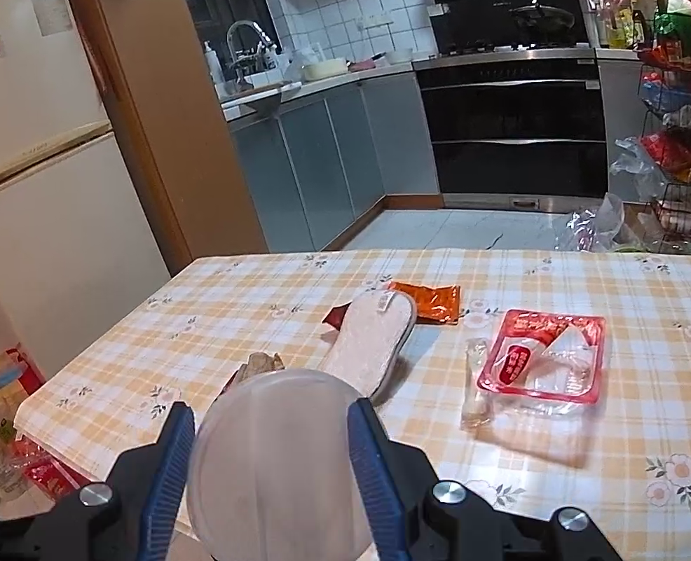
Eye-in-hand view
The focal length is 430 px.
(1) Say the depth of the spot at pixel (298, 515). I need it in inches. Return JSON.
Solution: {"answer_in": 4.3}
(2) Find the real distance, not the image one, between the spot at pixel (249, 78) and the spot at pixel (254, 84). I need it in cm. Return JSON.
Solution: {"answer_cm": 4.8}
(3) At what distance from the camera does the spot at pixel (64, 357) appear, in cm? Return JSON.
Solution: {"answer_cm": 92.6}
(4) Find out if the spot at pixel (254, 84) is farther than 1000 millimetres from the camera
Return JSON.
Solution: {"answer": true}
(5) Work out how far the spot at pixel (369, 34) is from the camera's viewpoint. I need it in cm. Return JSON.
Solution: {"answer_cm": 247.2}
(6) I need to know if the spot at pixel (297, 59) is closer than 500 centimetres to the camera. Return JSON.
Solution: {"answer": true}
